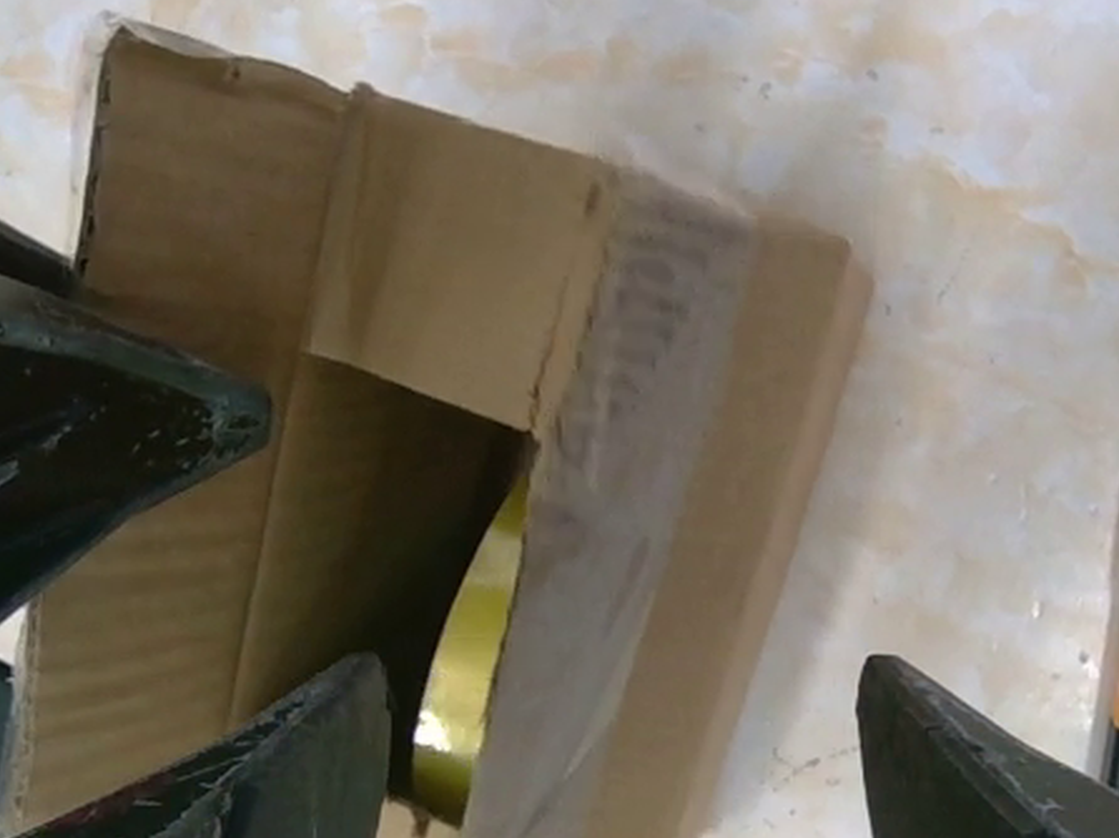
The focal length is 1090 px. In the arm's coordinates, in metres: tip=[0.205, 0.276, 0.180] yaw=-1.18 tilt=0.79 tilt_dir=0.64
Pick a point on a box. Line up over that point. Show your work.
Box: pixel (470, 292)
Where the gripper would land: (774, 534)
Offset right in the image ≈ -0.040 m
Offset up in the image ≈ 0.056 m
Image right, in the arm's axes = (cos(yaw), sin(yaw)) = (cos(-1.18), sin(-1.18)) = (0.381, -0.925)
Image up, in the arm's axes = (-sin(yaw), cos(yaw)) = (0.925, 0.381)
Move = offset right × image right + offset up × image up = -0.040 × (0.381, -0.925) + 0.056 × (0.925, 0.381) = (0.037, 0.058) m
New position = tip + move = (0.205, 0.276) + (0.037, 0.058) = (0.242, 0.334) m
Length of the move = √(0.037² + 0.058²) = 0.069 m
Already lined up (within 0.02 m)? 0.069 ≥ 0.02, so no
